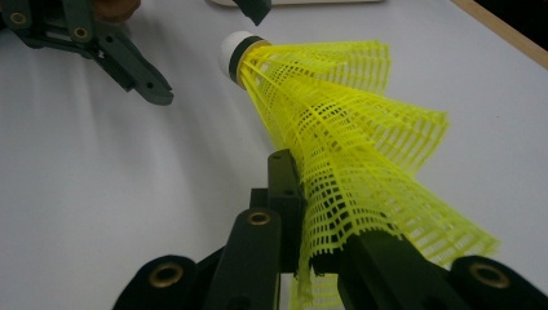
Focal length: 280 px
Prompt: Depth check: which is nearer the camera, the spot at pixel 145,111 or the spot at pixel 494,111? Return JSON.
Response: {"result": "spot at pixel 145,111"}

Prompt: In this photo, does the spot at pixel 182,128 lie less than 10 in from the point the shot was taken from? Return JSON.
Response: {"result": true}

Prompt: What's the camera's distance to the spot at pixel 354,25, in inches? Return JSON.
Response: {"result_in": 12.0}

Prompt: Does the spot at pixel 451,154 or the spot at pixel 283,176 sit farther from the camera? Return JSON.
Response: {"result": "spot at pixel 451,154"}

